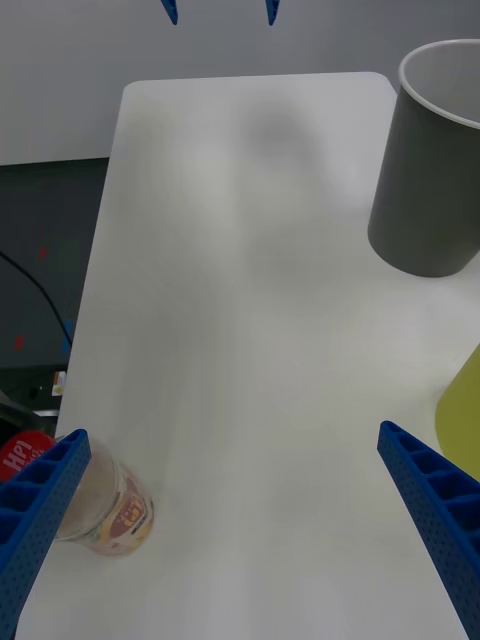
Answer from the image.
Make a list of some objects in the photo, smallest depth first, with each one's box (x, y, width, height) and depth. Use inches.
- clear jar with label: [56, 437, 98, 118]; 10.6 in
- dark gray cup: [368, 40, 112, 237]; 18.9 in

